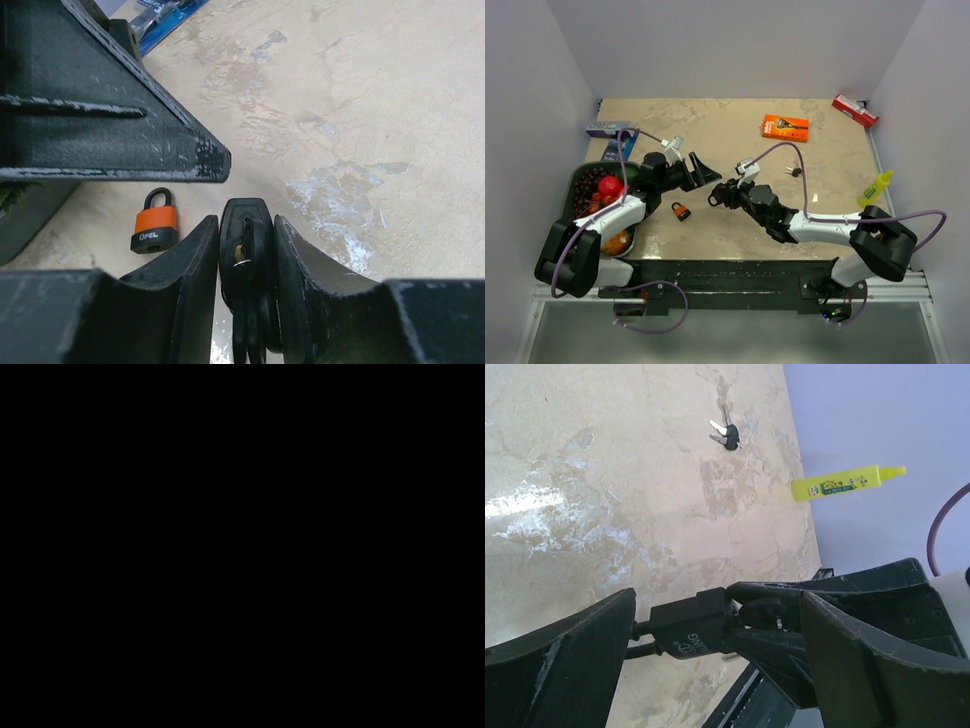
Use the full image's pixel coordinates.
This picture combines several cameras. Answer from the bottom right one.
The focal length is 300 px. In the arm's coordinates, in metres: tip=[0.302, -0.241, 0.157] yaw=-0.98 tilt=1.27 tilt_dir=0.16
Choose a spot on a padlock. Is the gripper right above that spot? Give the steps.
Padlock: at (690, 625)
Where the gripper would land: (572, 602)
Error right in the picture ≈ 0.008 m
Error up in the picture ≈ -0.015 m
Picture right, in the arm's axes = (cos(yaw), sin(yaw)) = (cos(-0.98), sin(-0.98)) = (0.557, -0.830)
Picture up, in the arm's axes = (-sin(yaw), cos(yaw)) = (0.830, 0.557)
Move = error right · picture right + error up · picture up = 0.008 · (0.557, -0.830) + (-0.015) · (0.830, 0.557) = (-0.008, -0.015) m
Goal = tip + move = (0.302, -0.241) + (-0.008, -0.015) = (0.294, -0.256) m
Length of the move = √((-0.008)² + (-0.015)²) = 0.017 m
Lined up (within 0.02 m)? 0.017 < 0.02, so yes
